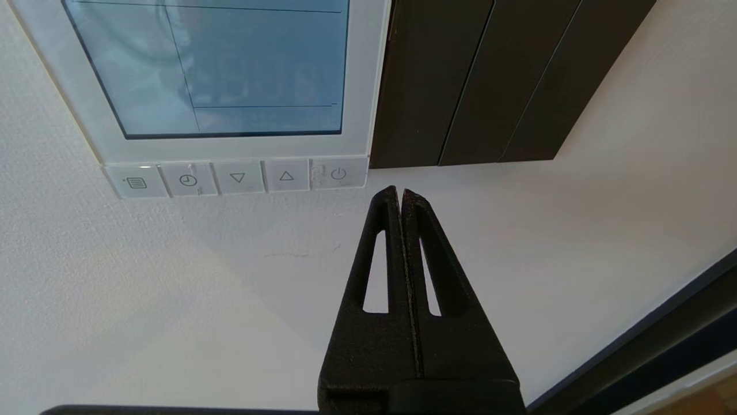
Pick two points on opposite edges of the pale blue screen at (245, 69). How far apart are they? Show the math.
Physical size ≈ 6.1 cm
Endpoints: (94, 69), (344, 69)
Apparent size = 344 - 94 = 250 px
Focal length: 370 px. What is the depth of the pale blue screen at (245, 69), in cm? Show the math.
Depth = focal length × physical size / apparent size = 370 × 6.1 / 250 = 9.0 cm
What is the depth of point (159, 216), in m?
0.15
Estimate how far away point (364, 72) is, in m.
0.10
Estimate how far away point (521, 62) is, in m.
0.12
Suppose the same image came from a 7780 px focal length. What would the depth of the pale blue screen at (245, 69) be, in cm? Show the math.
Depth = focal length × physical size / apparent size = 7780 × 6.1 / 250 = 189.8 cm
